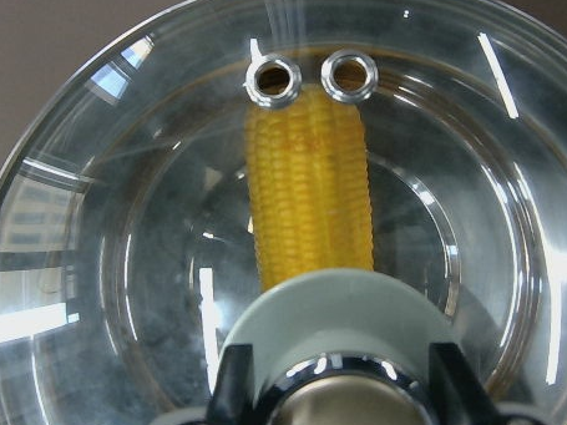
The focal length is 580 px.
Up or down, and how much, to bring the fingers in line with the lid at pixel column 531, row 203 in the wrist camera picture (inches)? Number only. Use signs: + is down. -1.4
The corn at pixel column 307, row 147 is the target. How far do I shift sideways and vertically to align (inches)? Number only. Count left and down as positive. (+0.3, -2.3)
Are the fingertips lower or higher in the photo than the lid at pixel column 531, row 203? lower
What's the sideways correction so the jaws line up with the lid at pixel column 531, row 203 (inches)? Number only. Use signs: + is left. -3.3
